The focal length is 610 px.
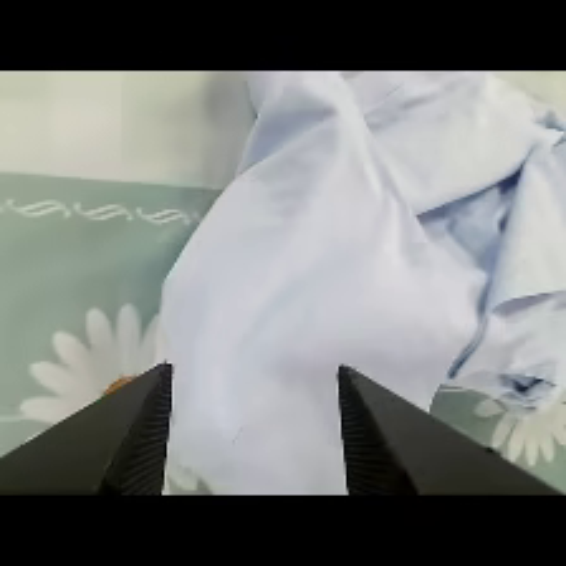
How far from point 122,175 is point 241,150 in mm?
77

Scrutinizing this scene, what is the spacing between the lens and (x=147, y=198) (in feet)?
1.149

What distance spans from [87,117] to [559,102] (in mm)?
378

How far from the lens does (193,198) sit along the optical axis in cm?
36.2

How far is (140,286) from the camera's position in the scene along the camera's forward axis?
345mm

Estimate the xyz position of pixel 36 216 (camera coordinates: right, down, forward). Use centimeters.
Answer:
(-12.1, -4.1, 32.4)

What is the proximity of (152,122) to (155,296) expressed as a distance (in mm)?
102

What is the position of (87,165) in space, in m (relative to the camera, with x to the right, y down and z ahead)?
(-0.098, -0.071, 0.337)

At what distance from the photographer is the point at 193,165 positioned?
0.363 metres

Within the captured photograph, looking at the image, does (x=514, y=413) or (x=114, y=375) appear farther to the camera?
(x=514, y=413)

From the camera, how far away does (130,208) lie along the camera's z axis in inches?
13.60

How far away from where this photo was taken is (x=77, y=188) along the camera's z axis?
33.4 cm

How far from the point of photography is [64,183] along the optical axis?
331 millimetres

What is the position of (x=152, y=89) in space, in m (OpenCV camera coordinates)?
(-0.065, -0.119, 0.354)

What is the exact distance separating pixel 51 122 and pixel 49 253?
0.072m

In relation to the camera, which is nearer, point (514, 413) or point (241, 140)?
point (241, 140)

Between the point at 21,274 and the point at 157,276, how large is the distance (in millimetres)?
73

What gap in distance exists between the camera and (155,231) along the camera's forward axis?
351mm

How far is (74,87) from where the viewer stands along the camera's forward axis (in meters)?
0.336

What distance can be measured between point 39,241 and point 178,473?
0.151 metres
